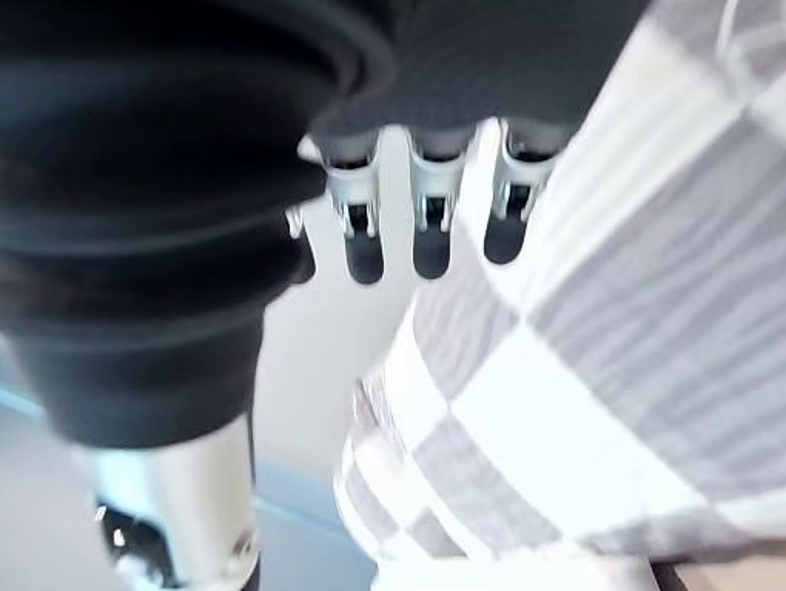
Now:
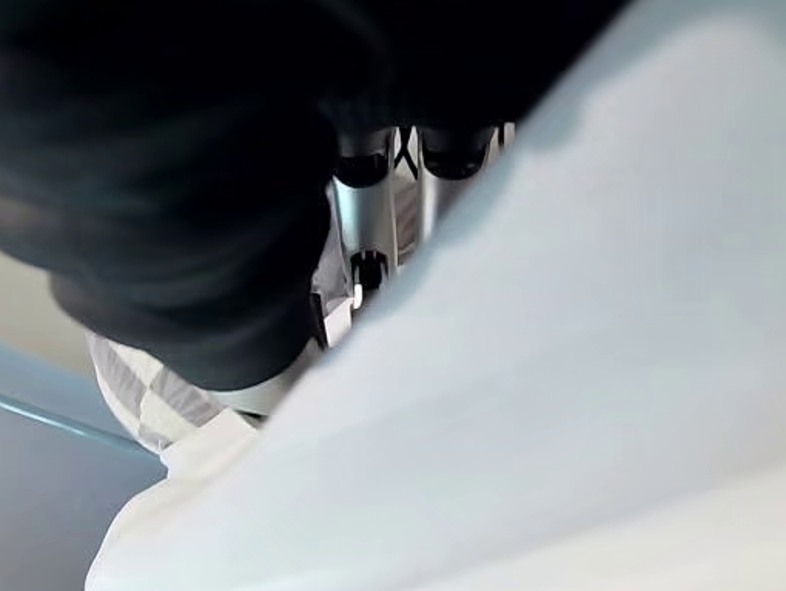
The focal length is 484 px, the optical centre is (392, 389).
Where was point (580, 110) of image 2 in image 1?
out of view
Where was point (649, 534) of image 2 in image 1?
out of view
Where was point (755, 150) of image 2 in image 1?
out of view
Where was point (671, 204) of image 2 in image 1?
out of view
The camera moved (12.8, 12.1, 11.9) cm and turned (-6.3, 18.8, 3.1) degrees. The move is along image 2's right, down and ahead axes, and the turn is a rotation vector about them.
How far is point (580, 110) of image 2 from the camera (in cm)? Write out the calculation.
Same point in image 1: out of view, so can't triangulate
Depth by eye ≈ 8.2 cm
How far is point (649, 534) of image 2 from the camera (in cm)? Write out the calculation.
Same point in image 1: out of view, so can't triangulate
Depth by eye ≈ 9.8 cm
